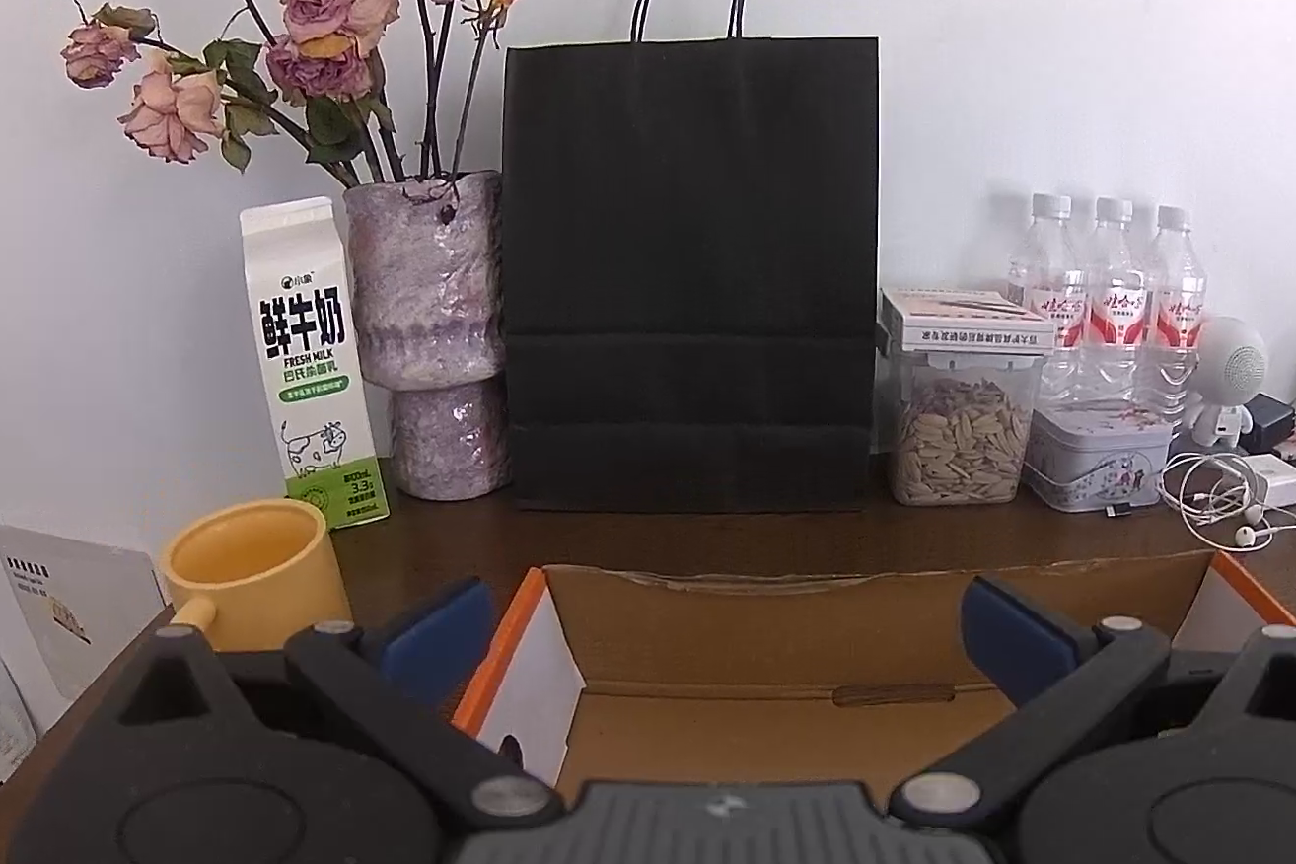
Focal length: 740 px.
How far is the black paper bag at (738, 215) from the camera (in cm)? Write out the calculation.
True size ~ 24.6 cm
Edge pixels: (503, 215), (876, 215)
Size in pixels = 876 - 503 = 373 px
Distance from the camera = focal length * true size / size in pixels = 740 * 24.6 / 373 = 48.8 cm
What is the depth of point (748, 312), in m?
0.482
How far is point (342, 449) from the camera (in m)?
0.464
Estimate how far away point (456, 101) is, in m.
0.522
